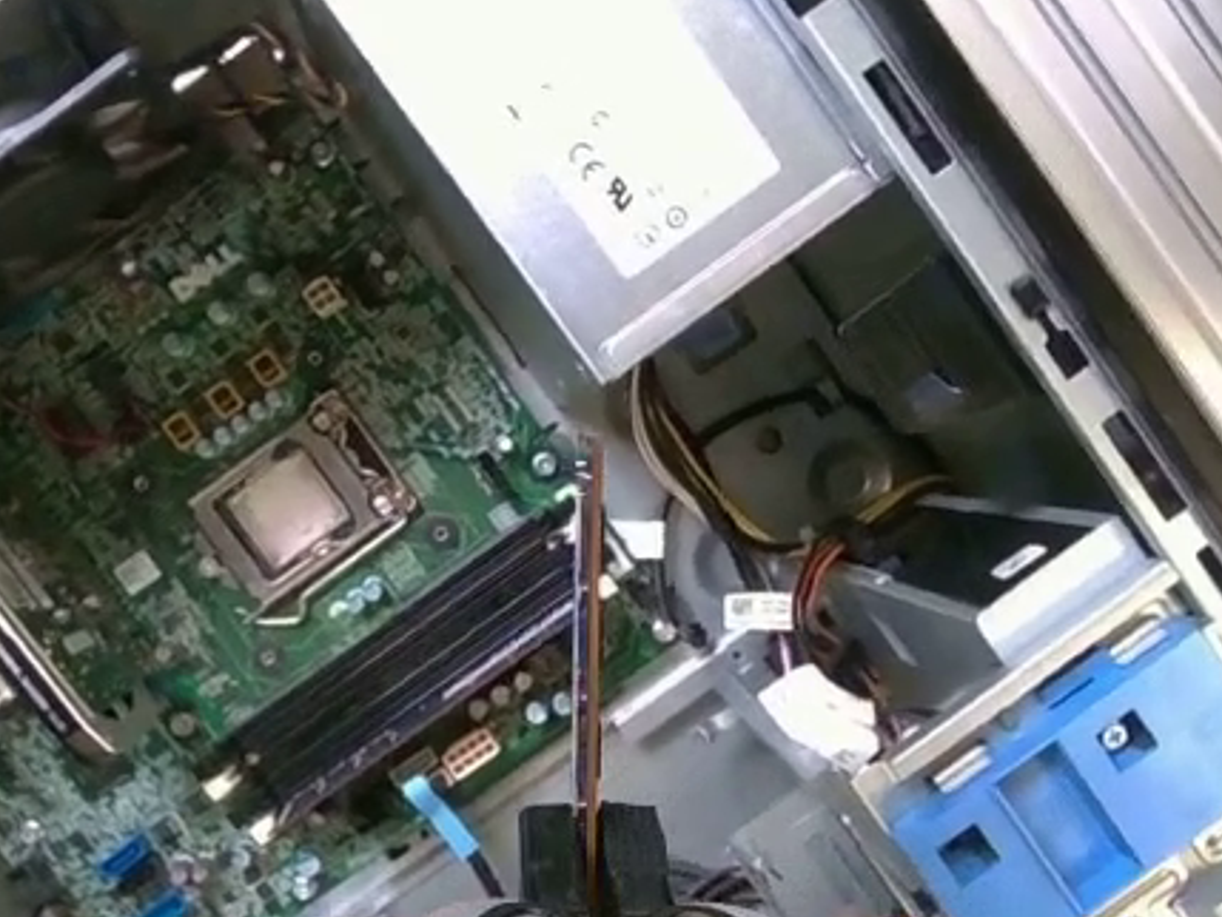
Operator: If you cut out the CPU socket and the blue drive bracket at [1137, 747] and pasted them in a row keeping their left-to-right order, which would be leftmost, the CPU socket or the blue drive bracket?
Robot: the CPU socket
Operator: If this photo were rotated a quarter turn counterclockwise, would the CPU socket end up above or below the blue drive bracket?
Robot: below
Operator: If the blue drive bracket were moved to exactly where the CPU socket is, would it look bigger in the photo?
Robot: no
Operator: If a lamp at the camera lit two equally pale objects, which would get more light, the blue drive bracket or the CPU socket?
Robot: the blue drive bracket
